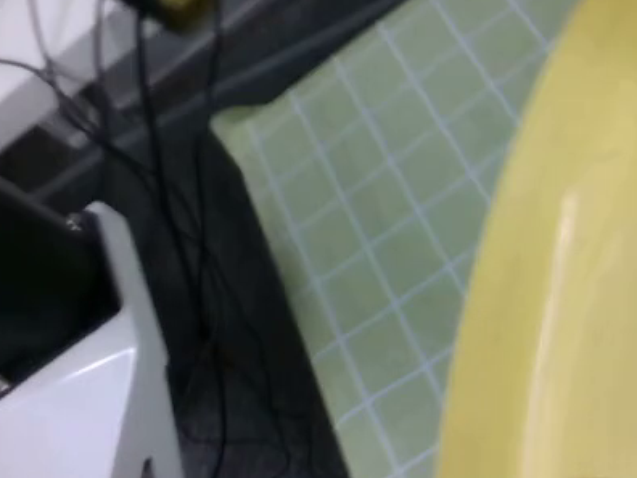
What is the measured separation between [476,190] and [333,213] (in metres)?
0.103

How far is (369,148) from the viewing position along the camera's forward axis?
25.71 inches

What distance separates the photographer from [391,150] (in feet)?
2.105

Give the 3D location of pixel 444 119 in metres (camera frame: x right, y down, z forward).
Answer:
(0.081, -0.077, 0.628)

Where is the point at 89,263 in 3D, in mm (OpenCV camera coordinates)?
(-130, 14, 568)

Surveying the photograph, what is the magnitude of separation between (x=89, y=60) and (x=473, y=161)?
303mm

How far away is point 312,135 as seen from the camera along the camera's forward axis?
27.05 inches

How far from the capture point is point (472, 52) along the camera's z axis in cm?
64.0

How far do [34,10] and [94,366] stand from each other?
332 mm

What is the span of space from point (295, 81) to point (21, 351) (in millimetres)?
291

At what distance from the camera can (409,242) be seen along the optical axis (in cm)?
60.1

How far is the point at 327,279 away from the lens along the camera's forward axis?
24.56 inches

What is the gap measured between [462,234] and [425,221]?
2.9cm

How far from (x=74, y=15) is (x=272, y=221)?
0.212 meters

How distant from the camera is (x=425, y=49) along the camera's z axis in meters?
0.663

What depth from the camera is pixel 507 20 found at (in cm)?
63.6

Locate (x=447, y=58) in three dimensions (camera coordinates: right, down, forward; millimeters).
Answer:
(86, -119, 649)

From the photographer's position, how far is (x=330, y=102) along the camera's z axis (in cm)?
69.1
